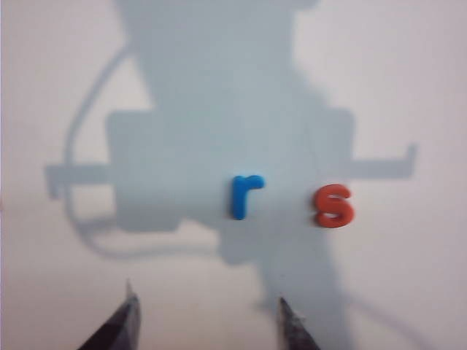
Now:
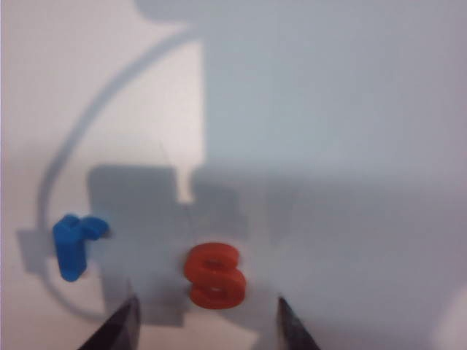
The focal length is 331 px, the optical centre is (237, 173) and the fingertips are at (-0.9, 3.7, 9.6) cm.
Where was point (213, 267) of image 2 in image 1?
[333, 199]
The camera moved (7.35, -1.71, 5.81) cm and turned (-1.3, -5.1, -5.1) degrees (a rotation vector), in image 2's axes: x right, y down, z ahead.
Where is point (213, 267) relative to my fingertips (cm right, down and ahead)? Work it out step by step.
Same point in image 1: (333, 199)
Lens distortion: small
Corrected for the turn = (333, 199) rotated by (1.3, 5.1, 5.1) degrees = (363, 202)
Parallax in x = 363 - 213 = 150 px
Pixels from centre = 363 - 237 = 126 px
Depth = (focal length × move right - pixels from centre × move ahead) / parallax = (331 × 7.35 - 126 × 5.81) / 150 = (2432.85 - 732.06) / 150 = 1700.79 / 150 = 11.3 cm
Right of the camera = (x - centre x) × depth / focal length = (213 - 237) × 11.3 / 331 = -0.8 cm
Down from the camera = (y - centre y) × depth / focal length = (267 - 173) × 11.3 / 331 = 3.2 cm
From the fingertips = (right, down, depth) - fingertips = (-0.8, 3.2, 11.3) - (-0.9, 3.7, 9.6) = (0.1, -0.5, 1.7) cm
Between the fingers? no
